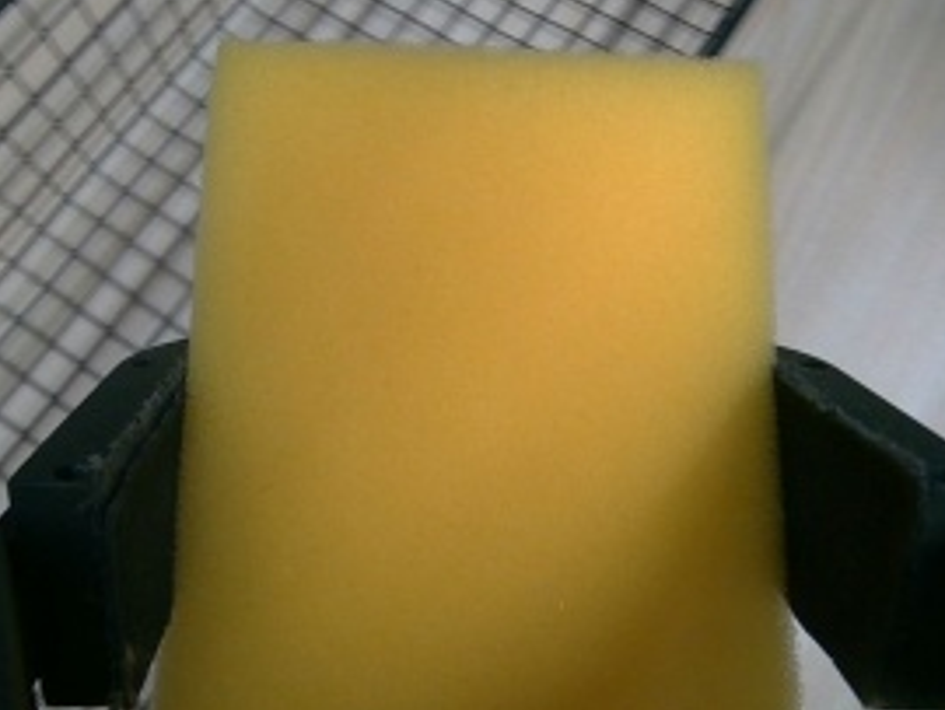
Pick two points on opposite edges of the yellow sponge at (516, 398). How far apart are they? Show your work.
Actual size ≈ 6.4 cm
Edge pixels: (190, 398), (768, 398)
Size in the image = 768 - 190 = 578 px
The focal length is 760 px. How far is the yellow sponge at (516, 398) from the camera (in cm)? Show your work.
Depth = focal length * actual size / size in the image = 760 * 6.4 / 578 = 8.4 cm
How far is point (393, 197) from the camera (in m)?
0.084
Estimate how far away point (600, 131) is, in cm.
8.5
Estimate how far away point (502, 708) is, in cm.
7.7
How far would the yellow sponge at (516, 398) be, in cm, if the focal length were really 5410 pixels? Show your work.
Depth = focal length * actual size / size in the image = 5410 * 6.4 / 578 = 59.9 cm
